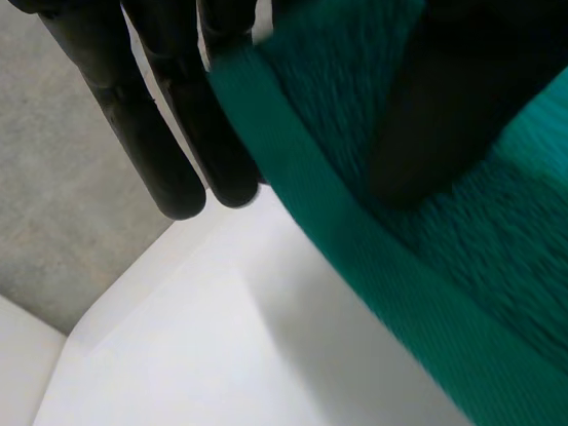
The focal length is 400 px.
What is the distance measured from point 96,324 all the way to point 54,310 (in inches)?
4.42

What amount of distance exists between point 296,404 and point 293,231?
0.434 ft

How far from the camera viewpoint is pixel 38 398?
40.6cm

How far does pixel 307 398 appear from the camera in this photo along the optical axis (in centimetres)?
16.4

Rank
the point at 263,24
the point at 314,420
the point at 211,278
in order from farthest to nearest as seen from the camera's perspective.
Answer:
the point at 263,24 → the point at 211,278 → the point at 314,420

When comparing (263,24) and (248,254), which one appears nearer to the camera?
(248,254)

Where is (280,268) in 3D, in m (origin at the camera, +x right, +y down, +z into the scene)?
(-0.002, 0.035, 0.256)

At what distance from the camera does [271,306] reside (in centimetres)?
23.3

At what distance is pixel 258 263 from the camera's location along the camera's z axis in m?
0.283

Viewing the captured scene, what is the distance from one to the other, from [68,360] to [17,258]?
155 millimetres

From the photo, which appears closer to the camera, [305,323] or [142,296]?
[305,323]

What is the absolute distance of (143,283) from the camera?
1.434ft

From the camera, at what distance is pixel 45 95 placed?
1.517ft

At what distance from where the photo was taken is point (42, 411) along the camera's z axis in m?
0.382

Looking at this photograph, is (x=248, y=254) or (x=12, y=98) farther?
(x=12, y=98)

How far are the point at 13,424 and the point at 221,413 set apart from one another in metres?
0.288

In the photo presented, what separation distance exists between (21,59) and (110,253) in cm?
24.7

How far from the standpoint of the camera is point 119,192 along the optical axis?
0.513m

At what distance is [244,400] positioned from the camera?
0.624ft

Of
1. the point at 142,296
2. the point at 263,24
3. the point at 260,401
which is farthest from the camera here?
the point at 263,24

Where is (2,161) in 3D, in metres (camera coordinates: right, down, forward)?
(-0.327, -0.060, 0.468)

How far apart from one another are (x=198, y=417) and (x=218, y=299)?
3.63 inches

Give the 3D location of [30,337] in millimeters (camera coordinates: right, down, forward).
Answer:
(-297, 146, 471)
